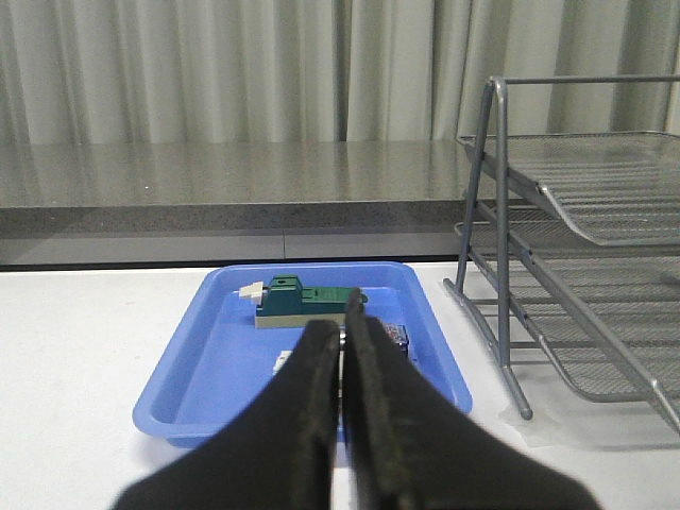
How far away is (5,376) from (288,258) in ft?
1.21

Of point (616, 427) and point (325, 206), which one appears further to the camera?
point (325, 206)

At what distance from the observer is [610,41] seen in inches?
47.80

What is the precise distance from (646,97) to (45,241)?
1309 millimetres

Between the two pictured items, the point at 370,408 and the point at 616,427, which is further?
the point at 616,427

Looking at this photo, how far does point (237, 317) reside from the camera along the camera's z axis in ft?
1.96

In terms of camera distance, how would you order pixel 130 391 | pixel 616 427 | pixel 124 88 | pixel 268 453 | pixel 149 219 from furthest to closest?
pixel 124 88 → pixel 149 219 → pixel 130 391 → pixel 616 427 → pixel 268 453

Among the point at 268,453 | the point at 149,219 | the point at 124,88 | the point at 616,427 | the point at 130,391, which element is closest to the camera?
the point at 268,453

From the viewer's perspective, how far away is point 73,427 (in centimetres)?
42.9

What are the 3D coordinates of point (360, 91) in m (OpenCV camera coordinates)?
(0.047, -0.335, 1.251)

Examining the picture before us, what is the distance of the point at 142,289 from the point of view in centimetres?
68.4

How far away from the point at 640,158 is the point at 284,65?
2.642 feet

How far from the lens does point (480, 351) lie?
53.5cm

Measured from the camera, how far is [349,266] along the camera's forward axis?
67.3 centimetres

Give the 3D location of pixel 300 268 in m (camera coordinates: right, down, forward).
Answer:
(-0.052, 0.047, 0.669)

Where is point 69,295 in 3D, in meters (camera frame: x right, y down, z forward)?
(-0.345, 0.082, 0.667)

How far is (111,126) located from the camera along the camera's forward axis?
1.25 metres

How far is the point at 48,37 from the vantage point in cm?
118.9

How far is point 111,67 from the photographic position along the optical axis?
3.979ft

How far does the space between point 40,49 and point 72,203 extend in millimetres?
653

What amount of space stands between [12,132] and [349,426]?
1401 mm

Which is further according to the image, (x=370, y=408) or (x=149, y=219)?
(x=149, y=219)

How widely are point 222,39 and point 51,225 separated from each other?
2.127 ft
